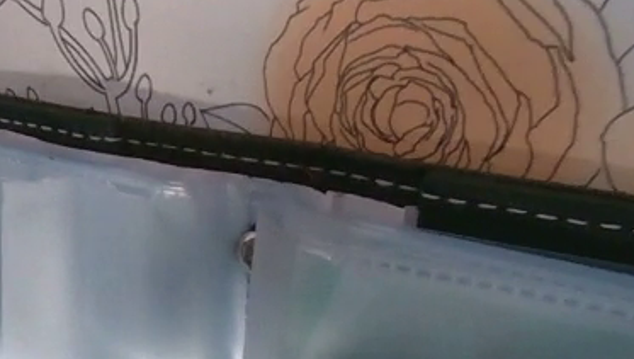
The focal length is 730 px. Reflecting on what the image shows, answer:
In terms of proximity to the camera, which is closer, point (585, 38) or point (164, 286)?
point (585, 38)

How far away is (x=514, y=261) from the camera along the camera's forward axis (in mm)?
89

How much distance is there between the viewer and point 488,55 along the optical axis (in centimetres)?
8.6

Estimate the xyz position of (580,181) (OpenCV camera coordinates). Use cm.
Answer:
(2.8, 0.0, 8.8)

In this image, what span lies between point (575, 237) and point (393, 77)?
0.088 ft

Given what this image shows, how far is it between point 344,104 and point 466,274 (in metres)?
0.025

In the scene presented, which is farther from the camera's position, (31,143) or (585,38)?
(31,143)

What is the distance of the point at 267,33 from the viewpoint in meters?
0.094

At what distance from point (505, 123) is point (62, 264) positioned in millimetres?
66

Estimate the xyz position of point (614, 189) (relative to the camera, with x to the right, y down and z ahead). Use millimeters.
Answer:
(31, 1, 86)

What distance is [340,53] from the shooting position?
9.2cm

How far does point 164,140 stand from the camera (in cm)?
10.1

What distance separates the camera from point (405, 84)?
91 millimetres

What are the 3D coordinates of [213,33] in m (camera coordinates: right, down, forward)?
(-0.014, -0.019, 0.096)

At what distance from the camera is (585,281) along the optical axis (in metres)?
0.087

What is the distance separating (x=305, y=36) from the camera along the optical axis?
93 mm

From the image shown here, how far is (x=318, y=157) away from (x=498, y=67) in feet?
0.076

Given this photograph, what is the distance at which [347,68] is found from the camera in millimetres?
92
